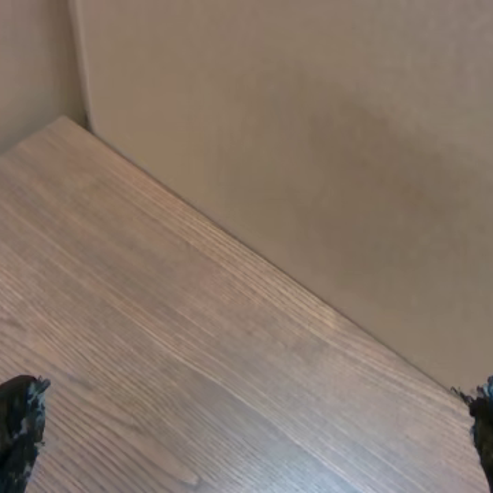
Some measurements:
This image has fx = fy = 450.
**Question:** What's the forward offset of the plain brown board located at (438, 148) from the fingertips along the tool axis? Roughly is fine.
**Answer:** Looks like 11in.

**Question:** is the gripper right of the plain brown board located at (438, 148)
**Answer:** No

